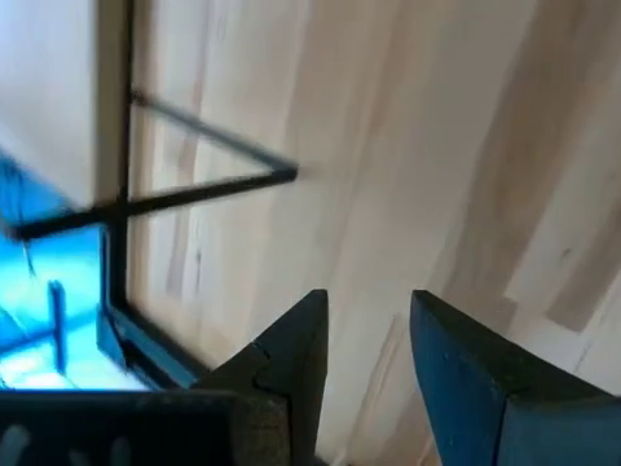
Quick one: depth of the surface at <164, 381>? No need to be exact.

roughly 0.48 metres

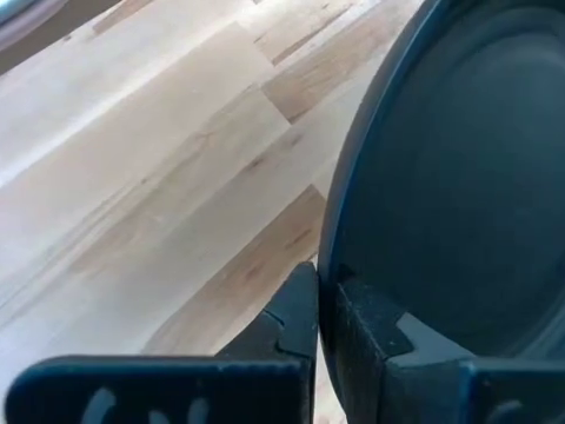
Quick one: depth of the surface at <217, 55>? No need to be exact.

roughly 0.29 metres

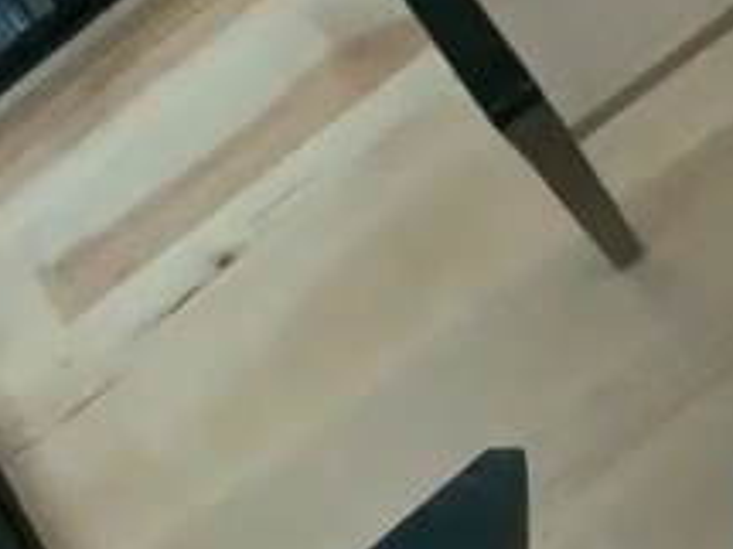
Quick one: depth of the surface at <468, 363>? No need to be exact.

roughly 0.38 metres

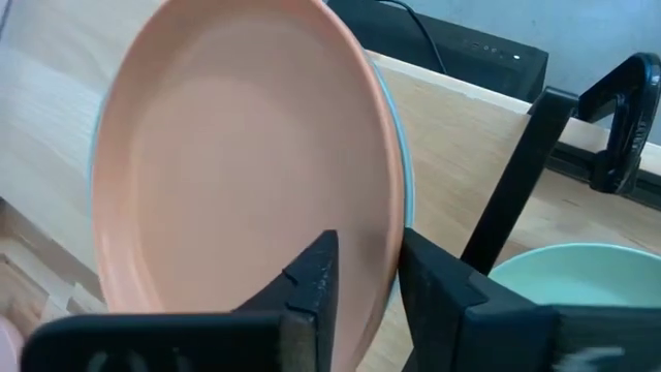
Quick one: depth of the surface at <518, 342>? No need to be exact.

roughly 0.05 metres

